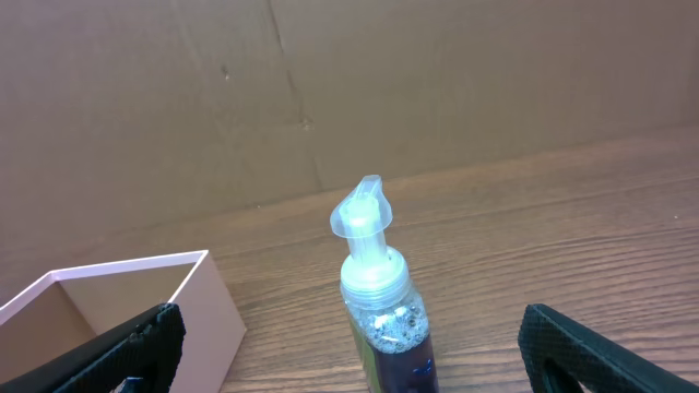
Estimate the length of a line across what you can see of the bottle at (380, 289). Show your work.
Physical size: about 4.2 cm
Edge pixels: (344, 300), (412, 281)
Size in pixels = sqrt((412 - 344)^2 + (300 - 281)^2) = 71 px
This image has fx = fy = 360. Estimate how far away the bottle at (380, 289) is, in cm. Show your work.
Depth = focal length * physical size / size in pixels = 360 * 4.2 / 71 = 21.3 cm
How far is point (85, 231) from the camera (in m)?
0.704
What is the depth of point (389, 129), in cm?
58.8
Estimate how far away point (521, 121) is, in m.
0.573
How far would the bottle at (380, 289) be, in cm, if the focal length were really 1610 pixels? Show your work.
Depth = focal length * physical size / size in pixels = 1610 * 4.2 / 71 = 95.2 cm
